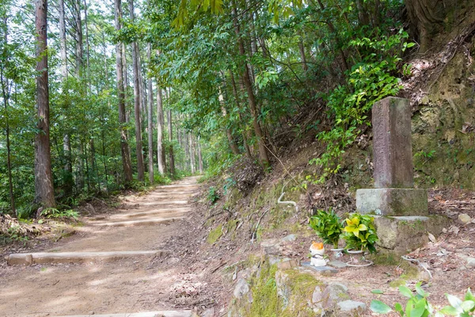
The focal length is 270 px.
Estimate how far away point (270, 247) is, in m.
3.195
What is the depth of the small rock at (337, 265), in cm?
240.4
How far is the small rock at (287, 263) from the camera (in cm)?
252.9
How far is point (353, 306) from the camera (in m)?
1.591
